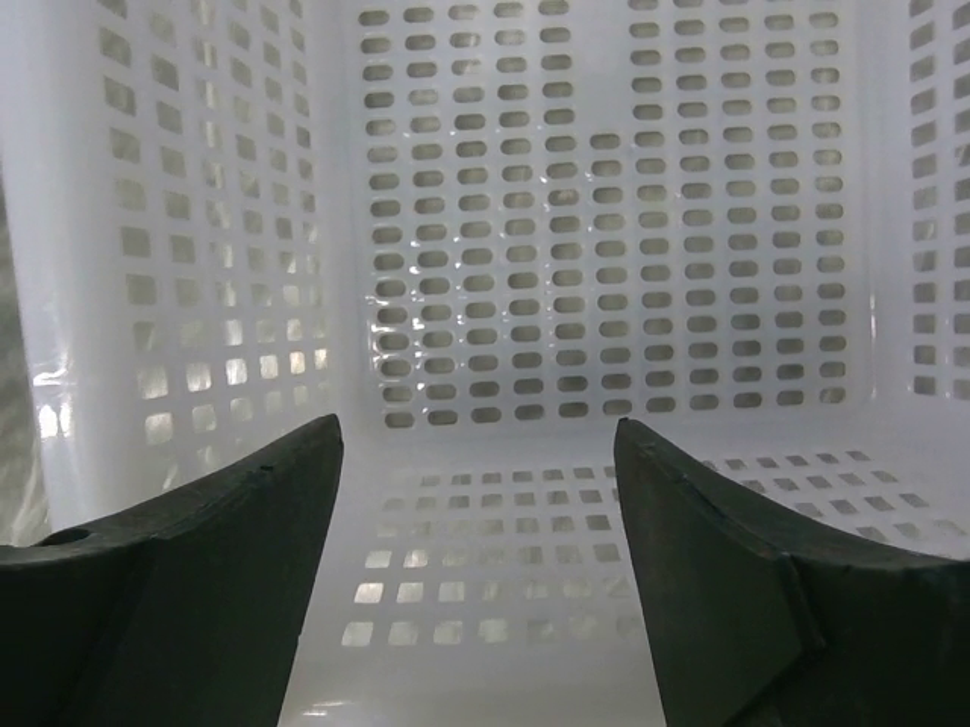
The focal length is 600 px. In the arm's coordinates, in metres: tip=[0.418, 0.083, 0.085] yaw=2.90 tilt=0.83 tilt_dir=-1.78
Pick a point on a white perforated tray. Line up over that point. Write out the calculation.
White perforated tray: at (482, 230)
Where the gripper would land: (490, 402)
Error right in the image ≈ -0.003 m
Error up in the image ≈ 0.063 m
Image right, in the arm's axes = (cos(yaw), sin(yaw)) = (cos(2.90), sin(2.90)) = (-0.971, 0.239)
Image up, in the arm's axes = (-sin(yaw), cos(yaw)) = (-0.239, -0.971)
Move = error right × image right + error up × image up = -0.003 × (-0.971, 0.239) + 0.063 × (-0.239, -0.971) = (-0.012, -0.062) m
New position = tip + move = (0.418, 0.083) + (-0.012, -0.062) = (0.406, 0.021) m
Distance to move = √((-0.012)² + (-0.062)²) = 0.063 m
Already lined up (within 0.02 m)? 0.063 ≥ 0.02, so no
